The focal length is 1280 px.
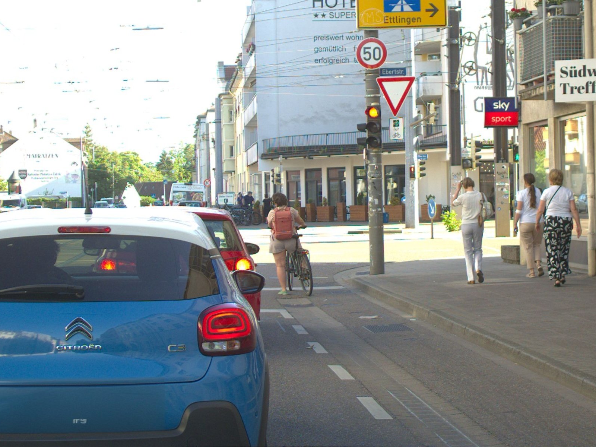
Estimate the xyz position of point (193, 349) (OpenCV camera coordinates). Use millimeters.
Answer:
(-448, 541, 5489)

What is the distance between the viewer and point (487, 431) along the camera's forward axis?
8.60 m

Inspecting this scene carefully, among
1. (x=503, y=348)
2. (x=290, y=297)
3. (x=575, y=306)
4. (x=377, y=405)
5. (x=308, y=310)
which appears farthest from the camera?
(x=290, y=297)

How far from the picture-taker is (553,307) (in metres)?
15.7

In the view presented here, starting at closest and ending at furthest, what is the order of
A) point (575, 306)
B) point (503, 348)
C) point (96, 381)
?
point (96, 381), point (503, 348), point (575, 306)

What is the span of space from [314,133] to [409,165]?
7.78 m

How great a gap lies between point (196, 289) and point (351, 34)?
70080mm

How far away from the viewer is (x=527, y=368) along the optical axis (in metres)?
11.5

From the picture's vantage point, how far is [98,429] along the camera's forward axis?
5382mm

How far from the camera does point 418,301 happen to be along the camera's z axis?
17727 mm

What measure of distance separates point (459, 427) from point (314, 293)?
12.3m

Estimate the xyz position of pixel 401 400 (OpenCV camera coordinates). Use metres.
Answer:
(0.82, 1.39, 10.06)

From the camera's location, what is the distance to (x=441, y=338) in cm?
1414

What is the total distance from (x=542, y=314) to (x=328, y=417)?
20.8 feet

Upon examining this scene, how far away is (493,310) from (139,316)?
10766 mm

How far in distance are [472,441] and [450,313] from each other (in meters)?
7.27

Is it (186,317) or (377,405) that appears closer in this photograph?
(186,317)

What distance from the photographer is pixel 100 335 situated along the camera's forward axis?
5.45 meters

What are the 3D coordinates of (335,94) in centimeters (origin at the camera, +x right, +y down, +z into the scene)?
(216, -748, 7470)

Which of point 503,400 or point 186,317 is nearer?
point 186,317

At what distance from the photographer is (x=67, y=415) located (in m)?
5.38

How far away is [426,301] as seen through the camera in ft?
57.8

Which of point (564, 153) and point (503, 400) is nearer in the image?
point (503, 400)
